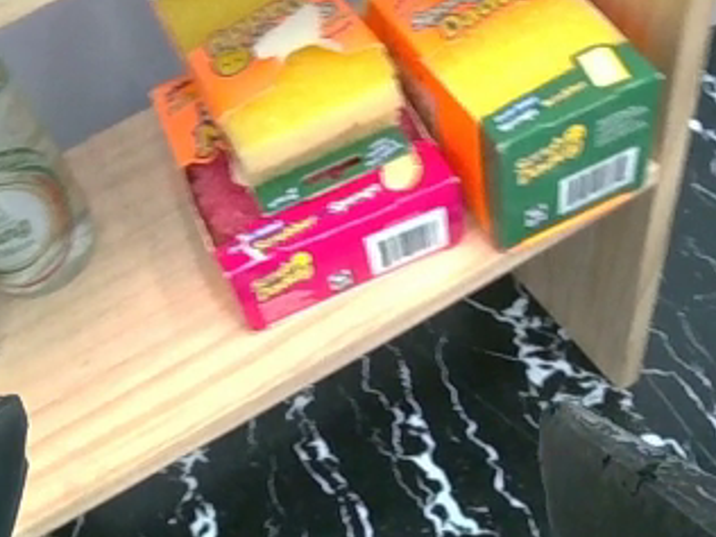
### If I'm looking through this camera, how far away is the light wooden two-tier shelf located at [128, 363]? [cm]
39.1 cm.

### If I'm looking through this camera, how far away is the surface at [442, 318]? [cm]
63.5 cm.

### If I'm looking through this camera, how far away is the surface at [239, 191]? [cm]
38.6 cm.

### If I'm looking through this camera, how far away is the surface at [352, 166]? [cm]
37.7 cm.

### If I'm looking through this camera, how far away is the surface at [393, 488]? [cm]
56.4 cm.

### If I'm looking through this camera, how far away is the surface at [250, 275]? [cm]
36.1 cm.

